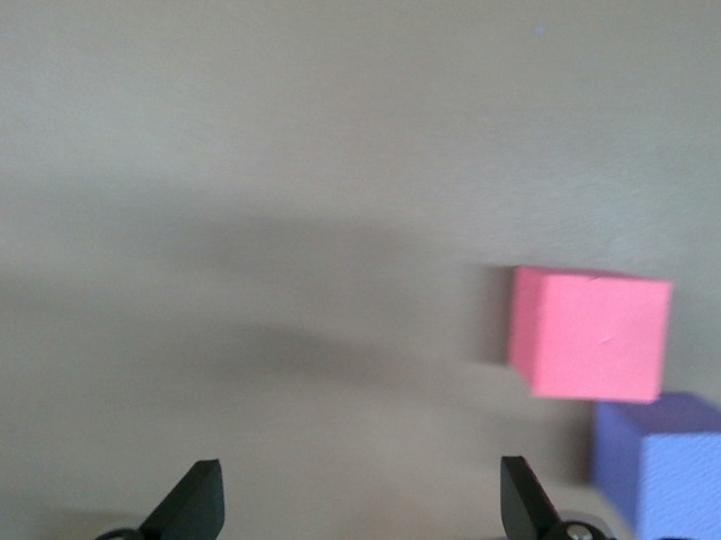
Prompt: For alignment with the purple cube seen at (682,468), how should the TCP move sideways and vertically in the tool frame in cm? Use a full sentence.
Response: To aim the arm at the purple cube seen at (682,468), jog it 16.0cm to the right and 3.8cm down.

